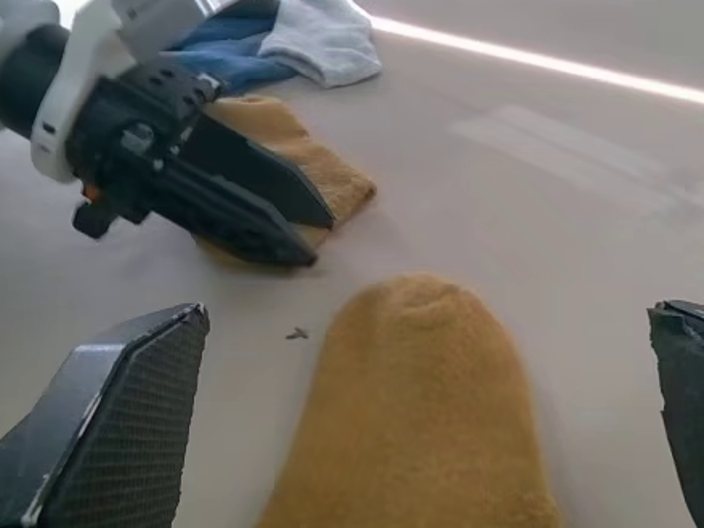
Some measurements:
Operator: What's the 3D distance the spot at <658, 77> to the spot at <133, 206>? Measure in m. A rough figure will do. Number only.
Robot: 0.38
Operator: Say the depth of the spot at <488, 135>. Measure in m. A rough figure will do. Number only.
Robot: 0.38
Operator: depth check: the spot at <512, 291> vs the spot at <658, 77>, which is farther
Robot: spot at <658, 77>
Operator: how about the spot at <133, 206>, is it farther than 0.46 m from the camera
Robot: no
